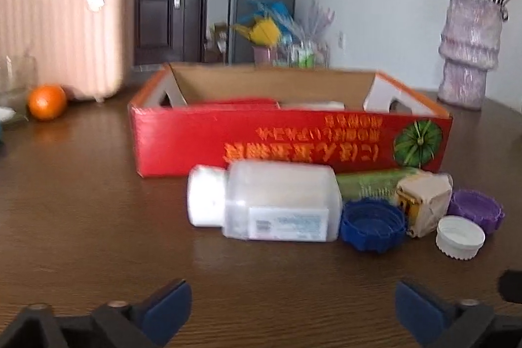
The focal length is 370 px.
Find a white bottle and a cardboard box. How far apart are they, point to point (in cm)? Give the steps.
White bottle: at (256, 201), depth ≈ 25.8 cm
Cardboard box: at (336, 118), depth ≈ 34.8 cm
Gap across the image ≈ 10.2 cm
Depth gap = 34.8 - 25.8 = 9.0 cm
Distance = √(gap across the image² + depth gap²) = √(10.2² + 9.0²) = 13.6 cm
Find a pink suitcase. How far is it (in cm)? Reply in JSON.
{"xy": [67, 16], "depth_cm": 47.2}
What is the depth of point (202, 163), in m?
0.349
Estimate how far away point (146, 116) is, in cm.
31.3
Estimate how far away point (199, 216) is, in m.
0.265
